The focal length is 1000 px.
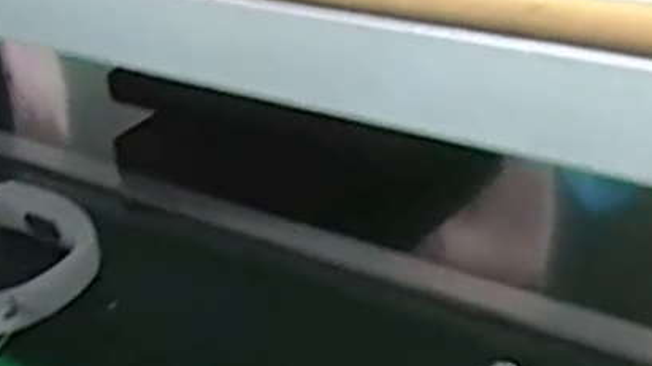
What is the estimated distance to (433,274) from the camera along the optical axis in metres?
0.988

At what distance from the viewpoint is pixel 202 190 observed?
4.154 feet

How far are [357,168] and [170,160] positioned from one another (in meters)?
0.236

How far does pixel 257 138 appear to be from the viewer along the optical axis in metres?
1.203

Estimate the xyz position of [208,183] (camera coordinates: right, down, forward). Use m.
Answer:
(-0.147, -0.001, 1.259)

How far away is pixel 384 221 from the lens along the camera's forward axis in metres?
1.255

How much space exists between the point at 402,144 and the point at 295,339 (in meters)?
0.370

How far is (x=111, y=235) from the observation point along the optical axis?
1.327m

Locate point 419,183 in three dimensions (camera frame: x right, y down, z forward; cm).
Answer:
(11.3, 0.0, 121.3)

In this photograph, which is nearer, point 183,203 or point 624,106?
point 624,106

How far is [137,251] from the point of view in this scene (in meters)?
1.376

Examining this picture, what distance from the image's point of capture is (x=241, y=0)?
38.2 cm

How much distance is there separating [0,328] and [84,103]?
47.6 cm

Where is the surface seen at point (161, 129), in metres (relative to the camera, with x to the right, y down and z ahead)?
(-0.204, -0.067, 1.240)

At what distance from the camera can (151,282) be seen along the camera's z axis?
1404 millimetres

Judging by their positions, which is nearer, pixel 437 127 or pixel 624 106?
pixel 624 106

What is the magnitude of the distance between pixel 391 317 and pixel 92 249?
51.4 cm

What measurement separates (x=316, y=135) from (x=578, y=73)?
34.20 inches

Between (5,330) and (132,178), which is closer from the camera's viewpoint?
(5,330)

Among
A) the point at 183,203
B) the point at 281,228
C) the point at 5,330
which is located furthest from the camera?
the point at 183,203

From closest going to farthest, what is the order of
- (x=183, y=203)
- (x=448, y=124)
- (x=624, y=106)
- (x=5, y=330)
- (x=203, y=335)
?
1. (x=624, y=106)
2. (x=448, y=124)
3. (x=5, y=330)
4. (x=183, y=203)
5. (x=203, y=335)

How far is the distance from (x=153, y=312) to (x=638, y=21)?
1.173 meters

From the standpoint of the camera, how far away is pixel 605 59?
0.306 meters
